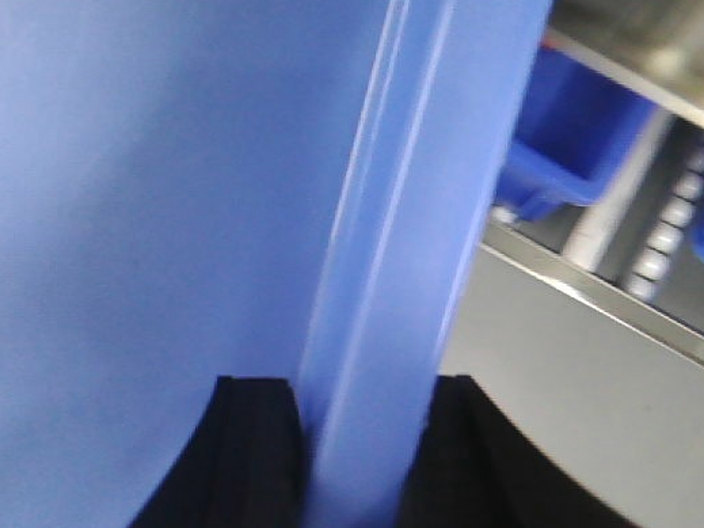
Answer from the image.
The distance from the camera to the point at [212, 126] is 156mm.
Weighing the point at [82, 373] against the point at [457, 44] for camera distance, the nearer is the point at [457, 44].
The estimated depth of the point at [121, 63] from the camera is 156mm.
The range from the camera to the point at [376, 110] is 142mm.
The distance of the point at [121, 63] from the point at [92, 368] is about 71mm.
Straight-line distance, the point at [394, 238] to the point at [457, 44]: 28mm.
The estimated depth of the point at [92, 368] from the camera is 154mm.
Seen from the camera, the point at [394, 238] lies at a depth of 92mm.
